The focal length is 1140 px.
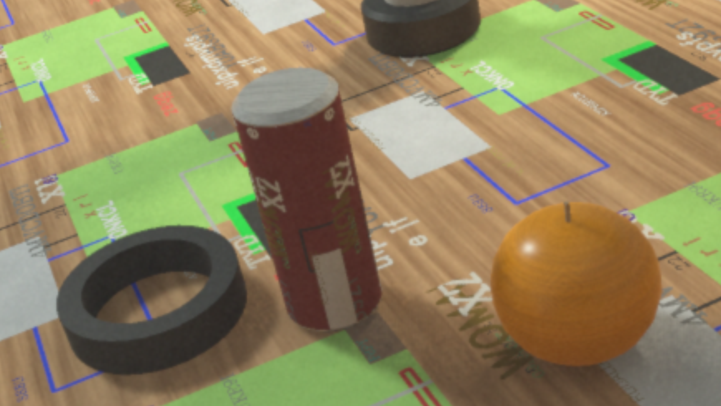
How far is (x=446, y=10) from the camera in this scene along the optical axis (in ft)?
2.740

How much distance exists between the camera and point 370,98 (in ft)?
2.668

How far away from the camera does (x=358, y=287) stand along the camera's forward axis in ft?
1.935

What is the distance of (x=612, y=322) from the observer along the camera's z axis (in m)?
0.509

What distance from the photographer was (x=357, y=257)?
1.910 ft

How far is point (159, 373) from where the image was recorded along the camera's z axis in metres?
0.599
